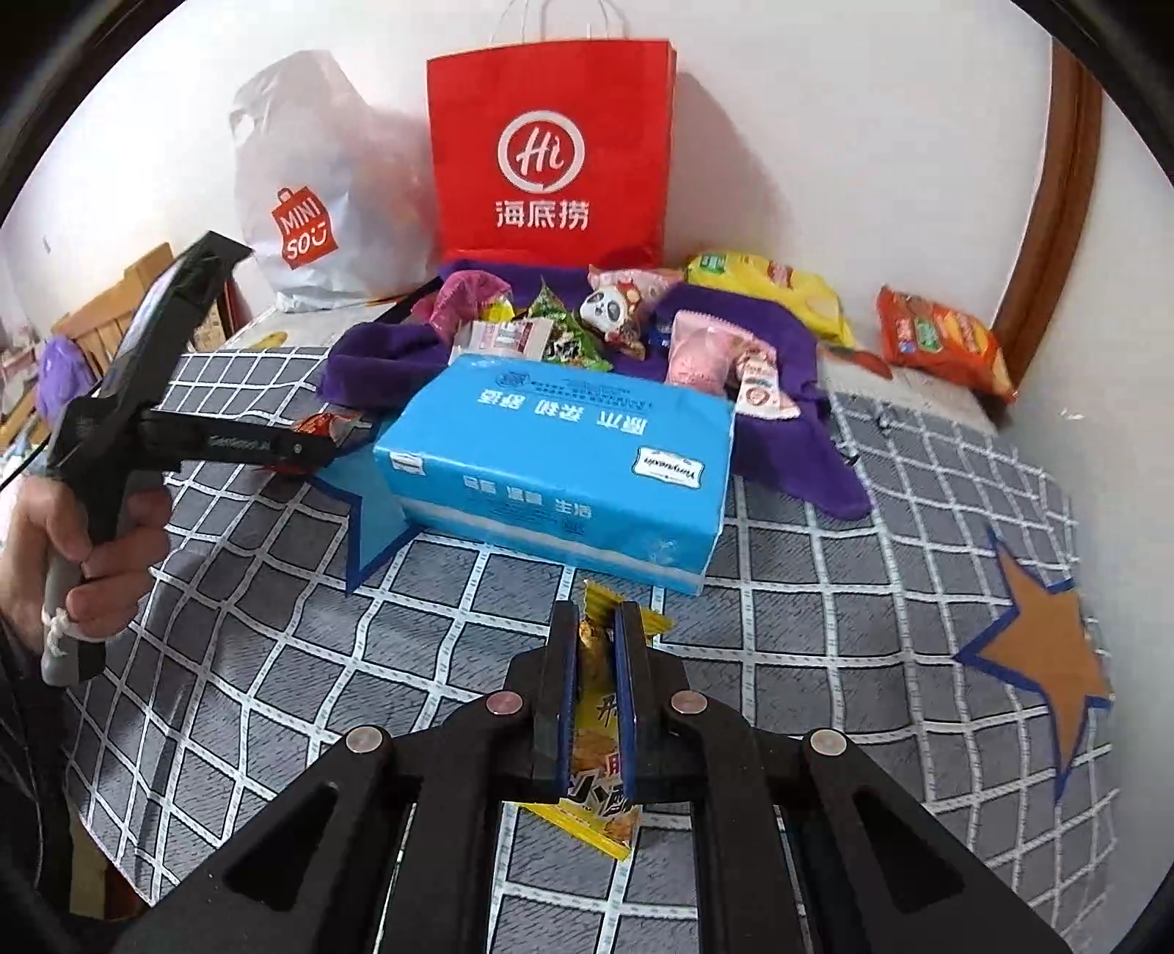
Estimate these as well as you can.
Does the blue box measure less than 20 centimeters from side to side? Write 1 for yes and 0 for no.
1
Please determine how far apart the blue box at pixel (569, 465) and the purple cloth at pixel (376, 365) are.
17.9 centimeters
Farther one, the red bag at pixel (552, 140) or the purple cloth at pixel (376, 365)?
the red bag
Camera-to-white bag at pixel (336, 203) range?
33.3 centimeters
